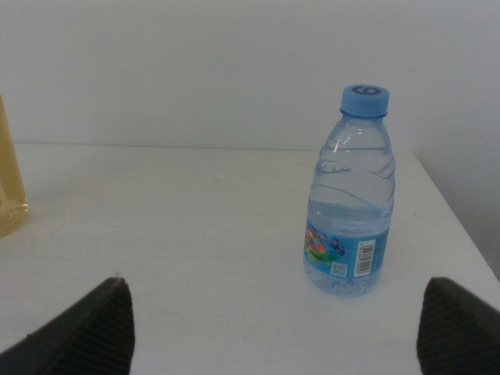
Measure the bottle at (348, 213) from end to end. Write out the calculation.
True size ≈ 16.0 cm
Opposite edges: (334, 293), (372, 86)
Apparent size = √((372 − 334)² + (293 − 86)²) = 210 px
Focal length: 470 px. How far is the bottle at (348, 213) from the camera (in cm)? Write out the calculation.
Distance = focal length × true size / apparent size = 470 × 16.0 / 210 = 35.8 cm
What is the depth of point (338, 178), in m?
0.337
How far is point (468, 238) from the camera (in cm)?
46.2
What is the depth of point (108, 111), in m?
0.623
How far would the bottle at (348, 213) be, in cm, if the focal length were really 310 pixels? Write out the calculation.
Distance = focal length × true size / apparent size = 310 × 16.0 / 210 = 23.6 cm
